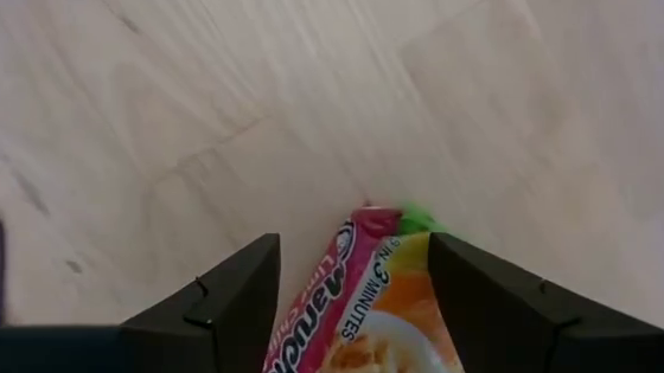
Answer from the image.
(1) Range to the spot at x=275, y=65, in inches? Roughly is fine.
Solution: 5
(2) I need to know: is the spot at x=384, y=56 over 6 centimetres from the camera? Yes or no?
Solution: Yes
